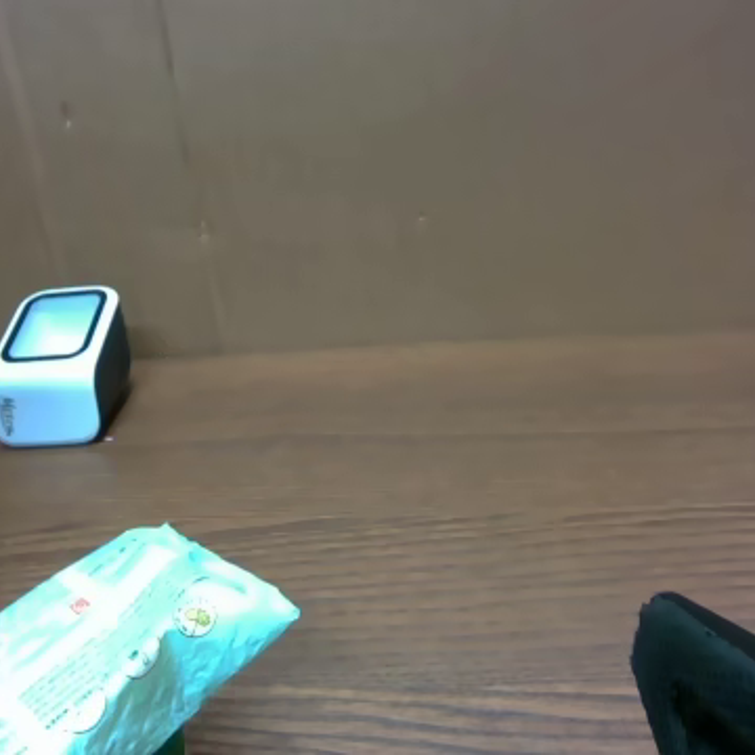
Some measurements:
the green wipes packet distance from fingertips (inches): 4.7
